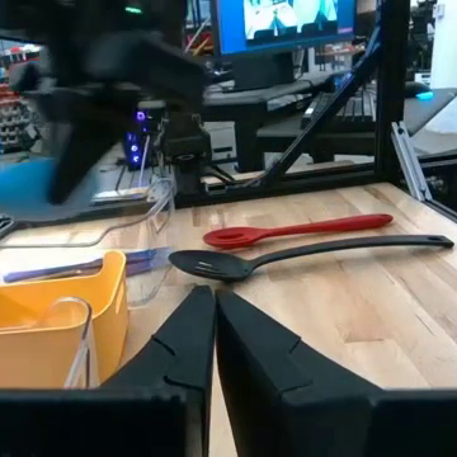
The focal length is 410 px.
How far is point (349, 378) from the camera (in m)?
0.062
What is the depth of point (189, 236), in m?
0.611
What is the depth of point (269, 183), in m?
0.735
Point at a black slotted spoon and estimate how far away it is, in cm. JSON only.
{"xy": [224, 267], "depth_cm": 49.7}
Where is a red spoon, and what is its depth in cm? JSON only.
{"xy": [235, 236], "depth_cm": 57.6}
